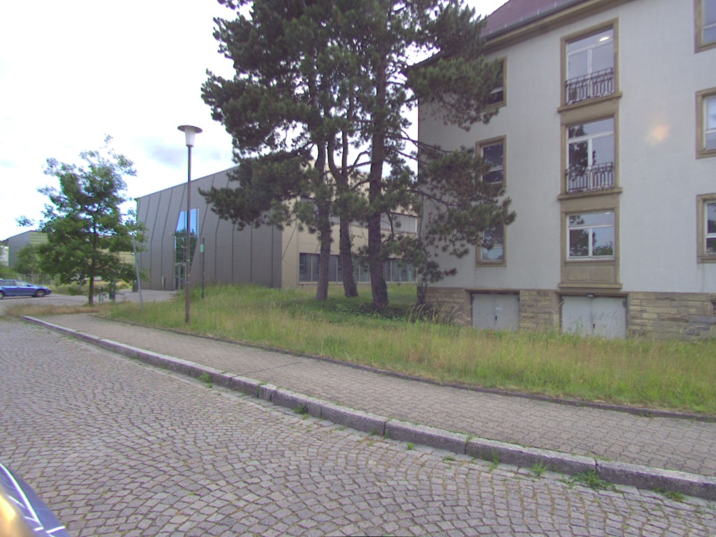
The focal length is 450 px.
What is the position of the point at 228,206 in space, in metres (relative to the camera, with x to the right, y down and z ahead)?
(-5.32, -2.49, 18.58)

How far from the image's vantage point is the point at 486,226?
14.4 meters

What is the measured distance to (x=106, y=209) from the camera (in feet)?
69.1

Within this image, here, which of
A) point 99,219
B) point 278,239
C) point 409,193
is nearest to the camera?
point 409,193

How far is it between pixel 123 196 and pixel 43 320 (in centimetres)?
790

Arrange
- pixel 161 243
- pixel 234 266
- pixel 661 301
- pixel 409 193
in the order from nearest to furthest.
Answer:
pixel 409 193 → pixel 661 301 → pixel 234 266 → pixel 161 243

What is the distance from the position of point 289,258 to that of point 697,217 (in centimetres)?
2358

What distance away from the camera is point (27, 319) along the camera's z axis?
16917mm

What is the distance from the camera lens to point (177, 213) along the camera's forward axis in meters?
43.0

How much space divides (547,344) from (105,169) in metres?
20.0

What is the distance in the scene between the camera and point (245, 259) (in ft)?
113

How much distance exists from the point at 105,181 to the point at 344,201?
14.0 m

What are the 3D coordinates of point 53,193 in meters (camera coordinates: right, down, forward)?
(-14.06, -3.37, 21.20)

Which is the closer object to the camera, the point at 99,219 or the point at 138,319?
the point at 138,319

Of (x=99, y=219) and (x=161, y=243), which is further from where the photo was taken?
(x=161, y=243)

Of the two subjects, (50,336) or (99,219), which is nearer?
(50,336)

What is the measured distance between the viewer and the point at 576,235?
19.3 meters

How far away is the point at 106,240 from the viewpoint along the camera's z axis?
2046 centimetres

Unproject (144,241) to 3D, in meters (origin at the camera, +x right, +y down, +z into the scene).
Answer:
(-9.77, -1.20, 20.84)

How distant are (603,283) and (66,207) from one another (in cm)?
2193

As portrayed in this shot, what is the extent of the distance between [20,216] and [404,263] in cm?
1687

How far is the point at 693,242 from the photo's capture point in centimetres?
1465

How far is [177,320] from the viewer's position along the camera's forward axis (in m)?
12.7
